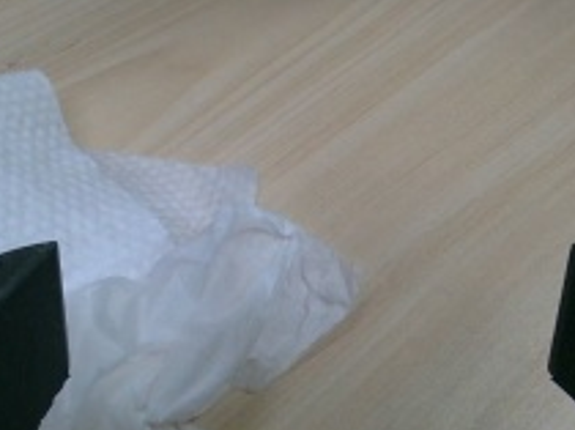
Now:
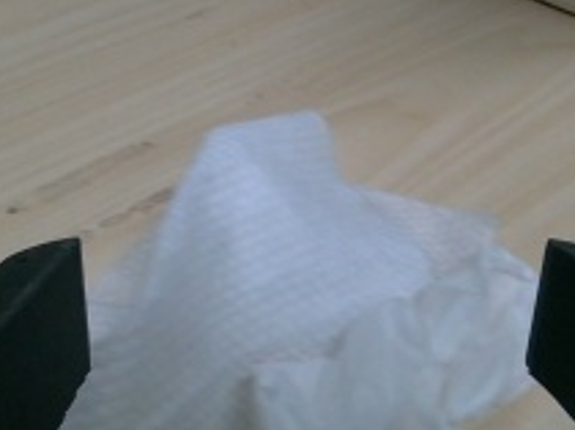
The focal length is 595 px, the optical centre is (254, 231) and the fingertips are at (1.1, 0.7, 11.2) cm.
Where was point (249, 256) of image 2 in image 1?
out of view
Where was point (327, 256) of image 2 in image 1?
[22, 237]
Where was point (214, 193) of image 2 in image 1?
out of view
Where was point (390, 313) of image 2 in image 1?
[92, 298]
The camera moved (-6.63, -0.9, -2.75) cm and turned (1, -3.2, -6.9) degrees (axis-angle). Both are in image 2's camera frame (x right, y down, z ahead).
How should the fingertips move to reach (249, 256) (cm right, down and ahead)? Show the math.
In image 1: out of view, so can't triangulate
Depth by eye ≈ 16.0 cm
Right of the camera = (x - centre x) * depth / focal length = (249 - 254) * 16.0 / 595 = -0.1 cm
Down from the camera = (y - centre y) * depth / focal length = (256 - 231) * 16.0 / 595 = 0.7 cm
Offset = (right, down, depth) - fingertips = (-0.1, 0.7, 16.0) - (1.1, 0.7, 11.2) = (-1.2, 0.0, 4.8) cm
Would closing now pinch that exact spot? no
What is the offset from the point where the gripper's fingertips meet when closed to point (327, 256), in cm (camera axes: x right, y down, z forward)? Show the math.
In image 1: (22, 237)
Lens distortion: small
Corrected for the turn = (22, 237) rotated by (-1, 3.2, 6.9) degrees = (60, 222)
Disparity in x = 60 - 327 = -267 px
Pixels from centre = 60 - 254 = -194 px
Depth = (focal length * move right - pixels from centre * move ahead) / disparity = (595 * (-6.63) - (-194) * (-2.75)) / (-267) = (-3944.85 - 533.5) / (-267) = -4478.35 / (-267) = 16.8 cm
Right of the camera = (x - centre x) * depth / focal length = (327 - 254) * 16.8 / 595 = 2.1 cm
Down from the camera = (y - centre y) * depth / focal length = (256 - 231) * 16.8 / 595 = 0.7 cm
Offset = (right, down, depth) - fingertips = (2.1, 0.7, 16.8) - (1.1, 0.7, 11.2) = (1.0, 0.0, 5.6) cm
Would closing now pinch that exact spot? no
